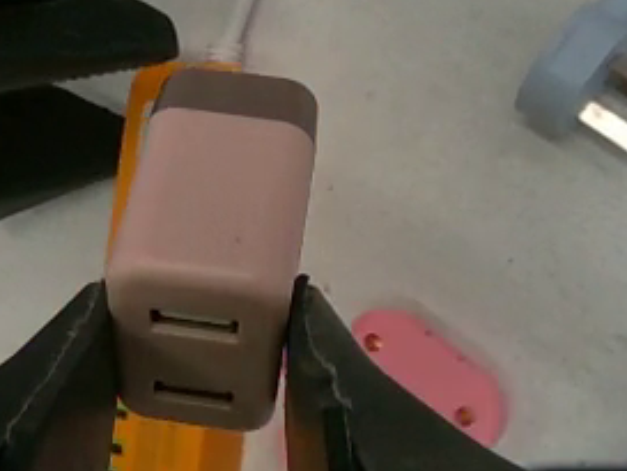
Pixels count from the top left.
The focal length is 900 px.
Need depth of point [182, 150] from the camera. [centimeters]
Answer:
approx. 13.5 centimetres
Depth of point [187, 297] from the viewer? [centimeters]
Answer:
approx. 12.4 centimetres
Need the camera-distance difference: point [423, 72] minus point [249, 380]. [centimeters]
Answer:
approx. 16.8 centimetres
Estimate depth: point [577, 3]. [centimeters]
Answer:
approx. 28.5 centimetres
At what distance from the camera does point [412, 442] appear? [centimeters]
Answer:
approx. 8.5 centimetres
How far are point [187, 297] and point [423, 72] from each other? [centimeters]
Answer:
approx. 19.8 centimetres
